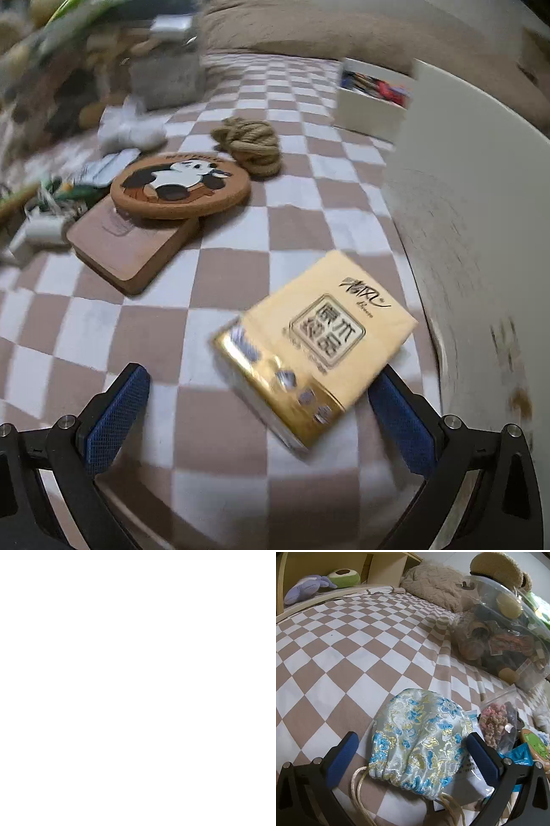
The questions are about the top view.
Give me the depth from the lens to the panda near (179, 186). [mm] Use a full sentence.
In this image, the depth of the panda near (179, 186) is roughly 149 mm.

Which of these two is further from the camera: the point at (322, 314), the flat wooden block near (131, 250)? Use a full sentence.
Comparing how far the point at (322, 314) and the flat wooden block near (131, 250) are from the camera, the farther is the flat wooden block near (131, 250).

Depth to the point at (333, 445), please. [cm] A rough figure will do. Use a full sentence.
The estimated depth of the point at (333, 445) from the camera is 9 cm.

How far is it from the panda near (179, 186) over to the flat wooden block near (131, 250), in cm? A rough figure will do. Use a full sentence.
A string stretched from the panda near (179, 186) to the flat wooden block near (131, 250) would measure 5 cm.

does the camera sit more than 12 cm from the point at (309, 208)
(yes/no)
yes

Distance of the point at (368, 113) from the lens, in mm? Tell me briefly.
The depth of the point at (368, 113) is 237 mm.

